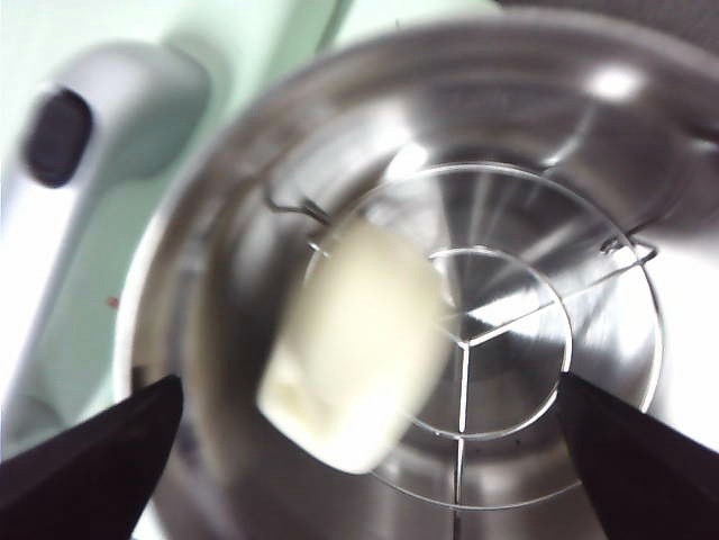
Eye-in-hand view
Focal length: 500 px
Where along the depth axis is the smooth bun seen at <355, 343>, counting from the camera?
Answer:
~12.1 cm.
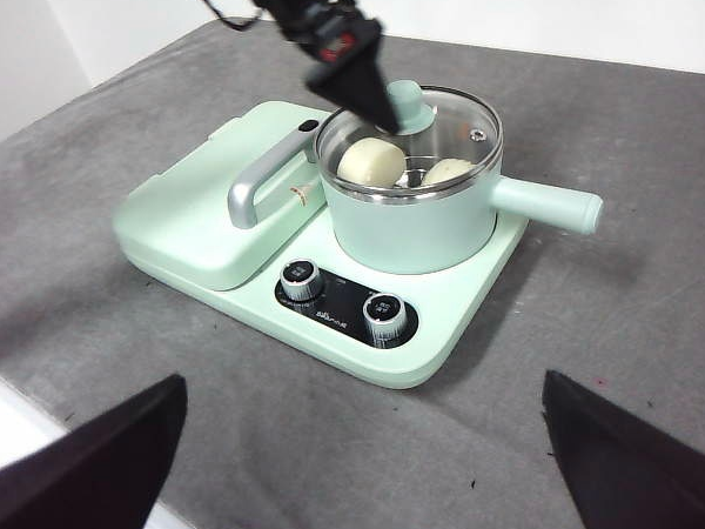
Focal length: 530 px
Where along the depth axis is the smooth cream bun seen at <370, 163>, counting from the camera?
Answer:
~46.0 cm.
